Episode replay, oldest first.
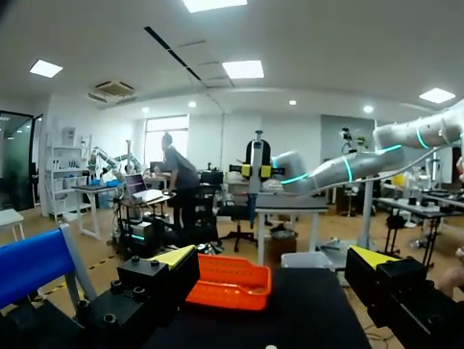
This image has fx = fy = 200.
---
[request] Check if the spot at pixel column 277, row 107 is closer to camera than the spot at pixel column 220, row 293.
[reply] No
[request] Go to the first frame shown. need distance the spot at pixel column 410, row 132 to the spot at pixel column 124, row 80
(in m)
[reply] 4.1
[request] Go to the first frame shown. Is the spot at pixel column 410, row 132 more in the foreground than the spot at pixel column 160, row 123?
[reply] Yes
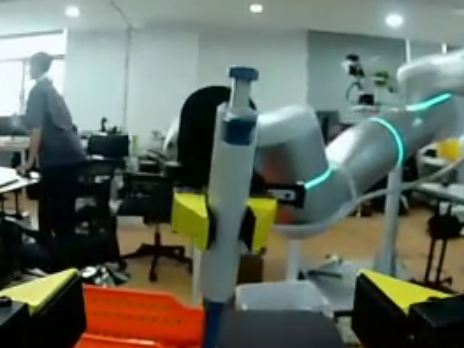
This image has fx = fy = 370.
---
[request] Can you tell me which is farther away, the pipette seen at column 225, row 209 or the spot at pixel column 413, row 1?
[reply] spot at pixel column 413, row 1
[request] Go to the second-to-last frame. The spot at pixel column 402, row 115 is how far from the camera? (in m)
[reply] 3.8
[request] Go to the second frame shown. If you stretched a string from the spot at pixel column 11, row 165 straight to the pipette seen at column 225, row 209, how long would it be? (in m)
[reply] 5.6
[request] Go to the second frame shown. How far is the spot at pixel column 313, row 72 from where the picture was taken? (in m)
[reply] 5.4
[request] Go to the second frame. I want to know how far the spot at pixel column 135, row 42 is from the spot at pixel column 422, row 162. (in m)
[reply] 4.5
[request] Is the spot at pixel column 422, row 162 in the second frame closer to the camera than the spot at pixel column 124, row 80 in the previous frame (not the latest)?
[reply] No
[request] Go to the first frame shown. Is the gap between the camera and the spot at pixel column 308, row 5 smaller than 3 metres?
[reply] Yes
